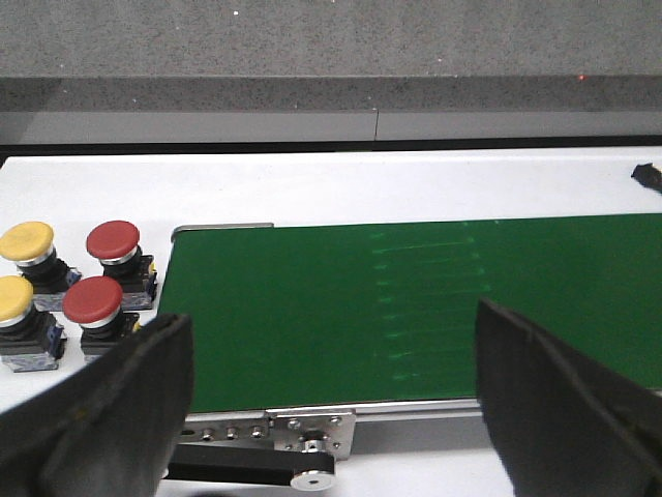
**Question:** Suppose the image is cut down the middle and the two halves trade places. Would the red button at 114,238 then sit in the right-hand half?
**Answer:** Yes

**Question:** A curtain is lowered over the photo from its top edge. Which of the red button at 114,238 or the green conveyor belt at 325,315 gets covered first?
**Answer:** The red button

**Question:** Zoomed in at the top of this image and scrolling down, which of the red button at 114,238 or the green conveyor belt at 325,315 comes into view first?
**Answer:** The red button

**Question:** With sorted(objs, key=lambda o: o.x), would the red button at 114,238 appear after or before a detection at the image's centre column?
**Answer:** Before

